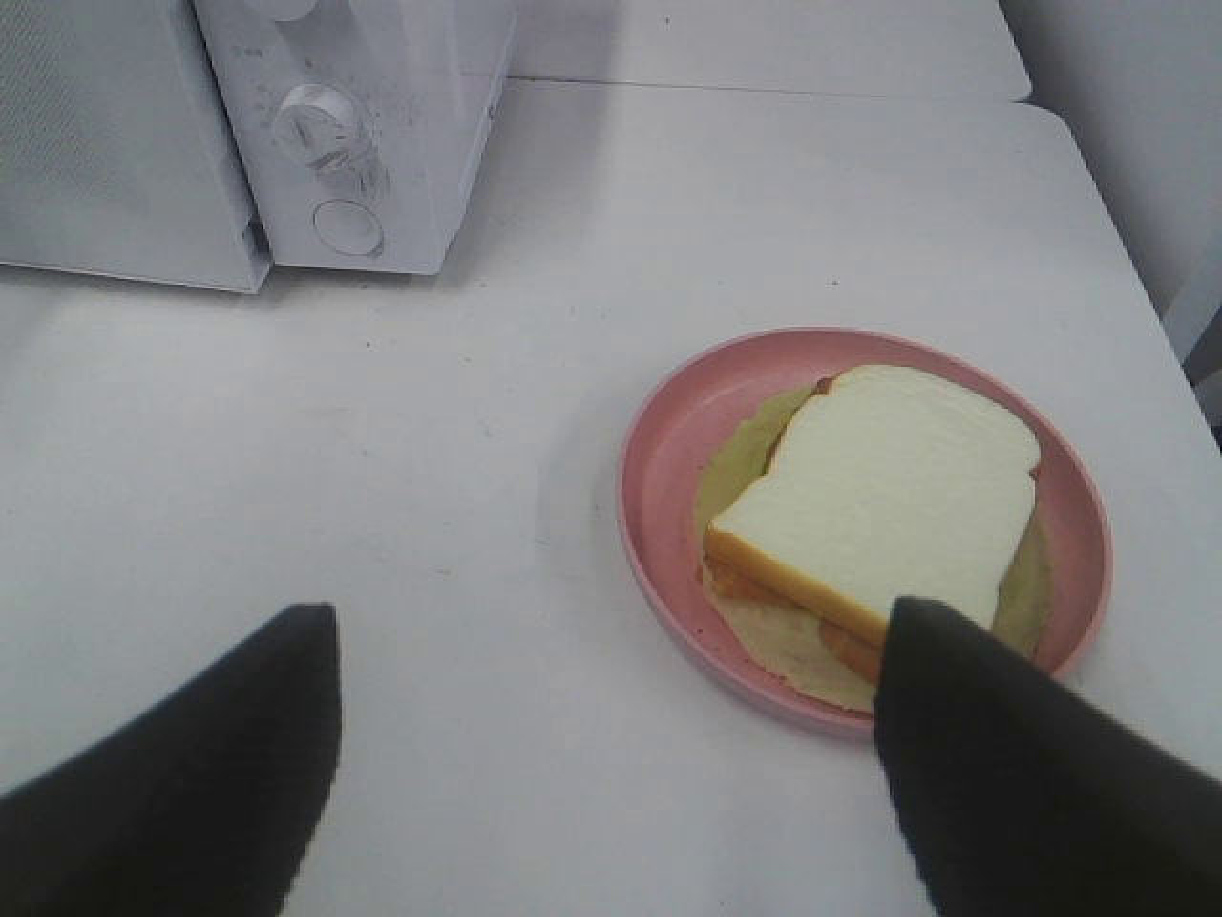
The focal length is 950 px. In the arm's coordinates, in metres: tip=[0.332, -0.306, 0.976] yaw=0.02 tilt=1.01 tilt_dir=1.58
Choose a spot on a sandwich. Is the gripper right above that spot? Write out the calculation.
Sandwich: pixel (879, 505)
Where the gripper would land: below the picture
Gap right in the picture ≈ 0.117 m
Gap up in the picture ≈ 0.156 m
Picture right, in the arm's axes = (cos(yaw), sin(yaw)) = (cos(0.02), sin(0.02)) = (1.000, 0.020)
Picture up, in the arm's axes = (-sin(yaw), cos(yaw)) = (-0.020, 1.000)
Move = gap right × picture right + gap up × picture up = 0.117 × (1.000, 0.020) + 0.156 × (-0.020, 1.000) = (0.114, 0.158) m
New position = tip + move = (0.332, -0.306) + (0.114, 0.158) = (0.446, -0.148) m
Distance to move = √(0.114² + 0.158²) = 0.195 m
Lined up (within 0.02 m)? 0.195 ≥ 0.02, so no
